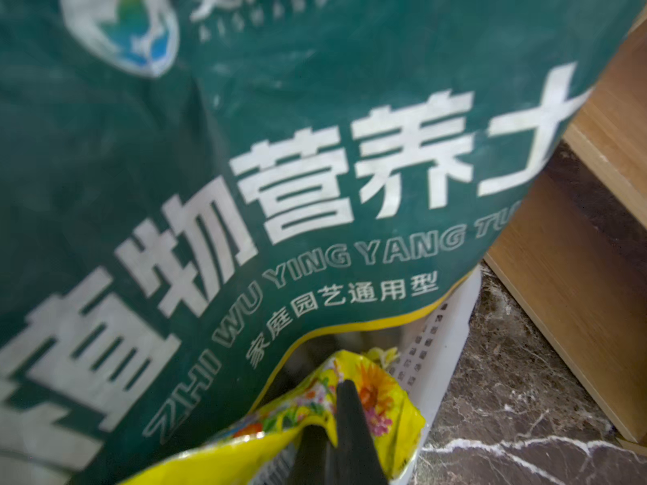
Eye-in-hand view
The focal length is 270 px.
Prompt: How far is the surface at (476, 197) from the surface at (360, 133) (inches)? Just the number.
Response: 1.4

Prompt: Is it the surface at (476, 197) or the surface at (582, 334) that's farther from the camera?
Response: surface at (582, 334)

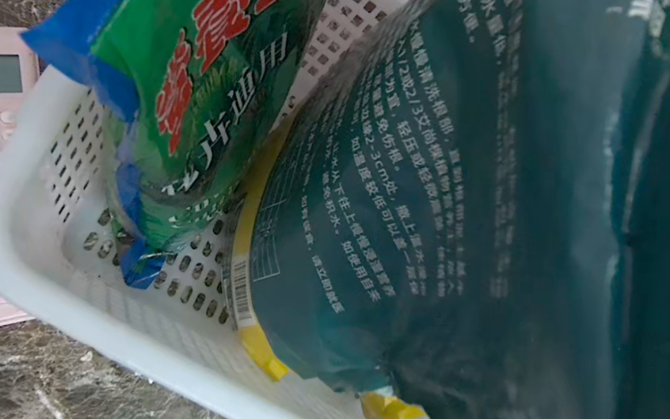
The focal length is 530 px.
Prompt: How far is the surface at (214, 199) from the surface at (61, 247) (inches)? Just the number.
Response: 3.9

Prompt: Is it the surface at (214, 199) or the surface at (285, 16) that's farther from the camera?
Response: surface at (214, 199)

